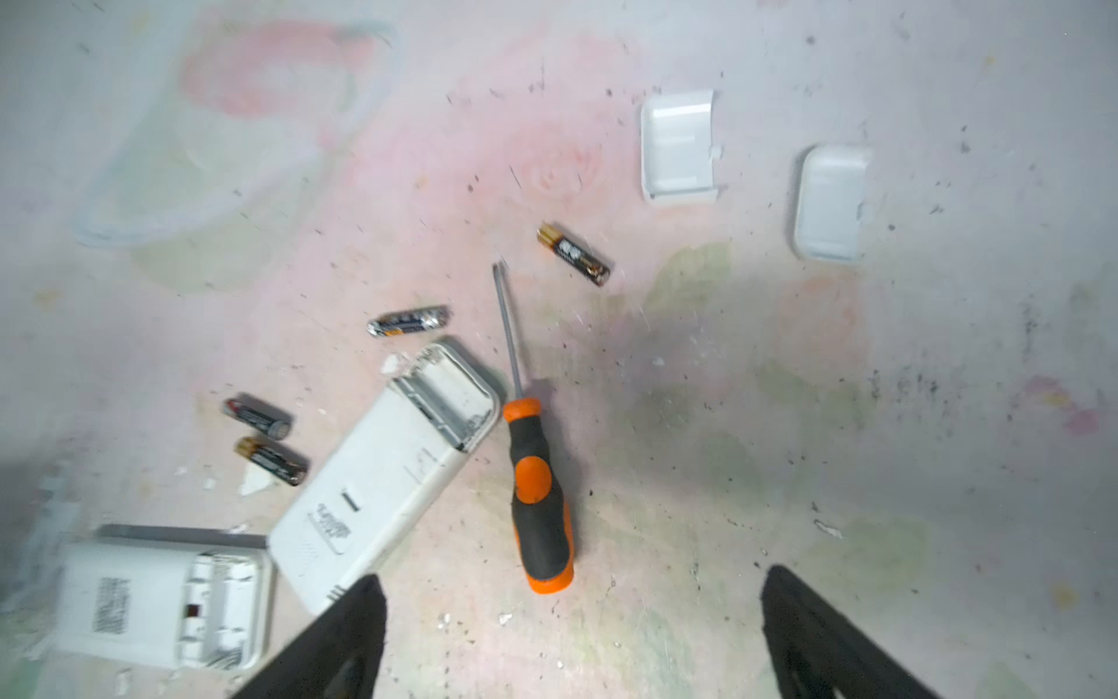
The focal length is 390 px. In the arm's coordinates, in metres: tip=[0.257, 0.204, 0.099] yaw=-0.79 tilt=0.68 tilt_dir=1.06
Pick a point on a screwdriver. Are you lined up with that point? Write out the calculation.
Screwdriver: at (541, 511)
Where the gripper would land if lowered vertically: (609, 518)
Offset right in the image ≈ -0.026 m
Offset up in the image ≈ 0.006 m
Image right, in the arm's axes = (cos(yaw), sin(yaw)) = (cos(-0.79), sin(-0.79)) = (0.704, -0.710)
Image up, in the arm's axes = (-sin(yaw), cos(yaw)) = (0.710, 0.704)
Move = offset right × image right + offset up × image up = -0.026 × (0.704, -0.710) + 0.006 × (0.710, 0.704) = (-0.014, 0.023) m
Goal = tip + move = (0.257, 0.204) + (-0.014, 0.023) = (0.243, 0.227) m
Distance to move = √((-0.014)² + 0.023²) = 0.027 m
Lined up (within 0.02 m)? 0.027 ≥ 0.02, so no
